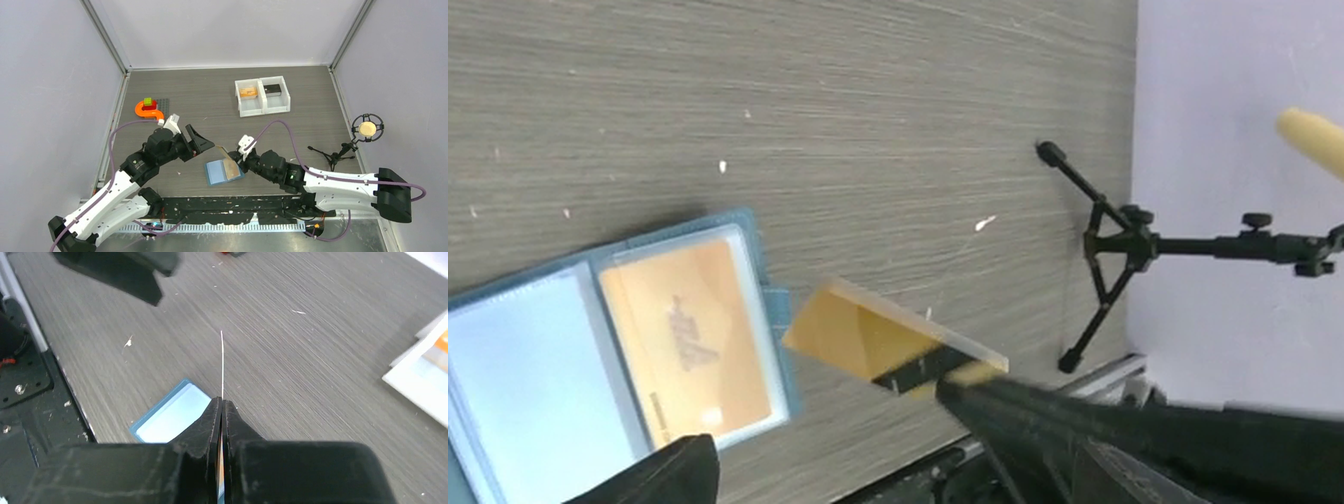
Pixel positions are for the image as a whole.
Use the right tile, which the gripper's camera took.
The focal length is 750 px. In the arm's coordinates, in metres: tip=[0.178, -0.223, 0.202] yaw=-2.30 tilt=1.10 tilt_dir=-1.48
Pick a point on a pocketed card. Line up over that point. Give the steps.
Pocketed card: at (695, 354)
Going straight down, the gripper lands at: (474, 365)
Gap right in the image ~ 0.085 m
Gap up in the image ~ -0.006 m
Image right, in the arm's axes = (cos(yaw), sin(yaw)) = (cos(-2.30), sin(-2.30)) = (-0.666, -0.746)
Image up, in the arm's axes = (-sin(yaw), cos(yaw)) = (0.746, -0.666)
Move = gap right * image right + gap up * image up = 0.085 * (-0.666, -0.746) + (-0.006) * (0.746, -0.666) = (-0.061, -0.059) m
Target = tip + move = (0.178, -0.223) + (-0.061, -0.059) = (0.117, -0.282) m
Length of the move = sqrt((-0.061)**2 + (-0.059)**2) = 0.085 m
Lined up before moving (within 0.02 m)? 0.085 >= 0.02, so no
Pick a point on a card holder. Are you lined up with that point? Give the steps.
Card holder: at (503, 393)
Going straight down, the gripper lands at: (474, 365)
Gap right in the image ~ 0.009 m
Gap up in the image ~ -0.010 m
Image right, in the arm's axes = (cos(yaw), sin(yaw)) = (cos(-2.30), sin(-2.30)) = (-0.666, -0.746)
Image up, in the arm's axes = (-sin(yaw), cos(yaw)) = (0.746, -0.666)
Move = gap right * image right + gap up * image up = 0.009 * (-0.666, -0.746) + (-0.010) * (0.746, -0.666) = (-0.013, 0.000) m
Target = tip + move = (0.178, -0.223) + (-0.013, 0.000) = (0.165, -0.223) m
Length of the move = sqrt((-0.013)**2 + 0.000**2) = 0.013 m
Lined up (within 0.02 m)? 0.013 < 0.02, so yes
